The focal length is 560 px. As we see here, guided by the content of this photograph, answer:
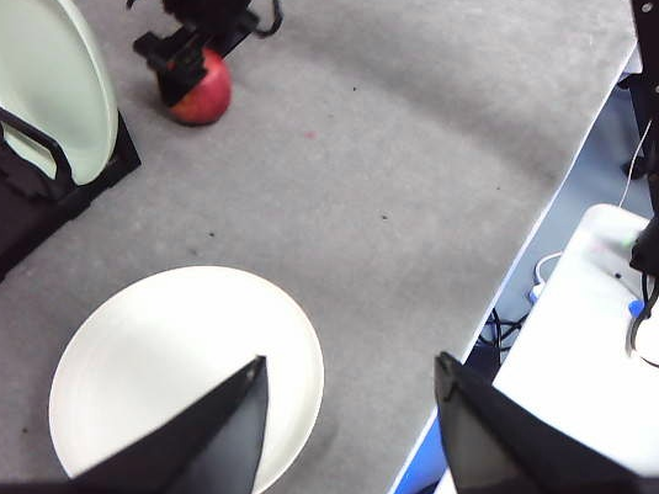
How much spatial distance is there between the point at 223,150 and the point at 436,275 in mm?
258

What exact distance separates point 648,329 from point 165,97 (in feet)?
1.67

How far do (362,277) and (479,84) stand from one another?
0.30m

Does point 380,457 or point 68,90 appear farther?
point 68,90

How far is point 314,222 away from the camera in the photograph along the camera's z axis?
542 millimetres

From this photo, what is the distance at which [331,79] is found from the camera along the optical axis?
2.151 ft

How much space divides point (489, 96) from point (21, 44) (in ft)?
1.56

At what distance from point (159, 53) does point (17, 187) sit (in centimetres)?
18.4

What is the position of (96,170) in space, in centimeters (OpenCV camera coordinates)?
(-20.7, -6.8, 51.2)

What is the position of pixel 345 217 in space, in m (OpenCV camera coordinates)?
(0.016, -0.029, 0.545)

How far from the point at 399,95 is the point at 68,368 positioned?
43.8 centimetres

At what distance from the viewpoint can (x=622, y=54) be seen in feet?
2.26

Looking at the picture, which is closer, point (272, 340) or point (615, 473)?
point (615, 473)

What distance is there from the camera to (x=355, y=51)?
68.5 cm

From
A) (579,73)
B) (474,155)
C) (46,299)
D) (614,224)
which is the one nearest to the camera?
(46,299)

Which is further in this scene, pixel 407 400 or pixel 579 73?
pixel 579 73

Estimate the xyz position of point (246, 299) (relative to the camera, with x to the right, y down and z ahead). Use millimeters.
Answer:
(-70, 45, 480)

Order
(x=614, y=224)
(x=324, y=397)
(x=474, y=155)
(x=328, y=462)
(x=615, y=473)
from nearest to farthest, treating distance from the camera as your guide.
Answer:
(x=615, y=473) < (x=328, y=462) < (x=324, y=397) < (x=614, y=224) < (x=474, y=155)

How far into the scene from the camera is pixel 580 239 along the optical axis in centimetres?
53.5

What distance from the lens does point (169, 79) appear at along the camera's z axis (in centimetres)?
56.2

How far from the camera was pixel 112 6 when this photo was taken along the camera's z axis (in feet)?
2.37

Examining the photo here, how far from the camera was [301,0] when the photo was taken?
74.0cm

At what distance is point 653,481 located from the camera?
5.5cm
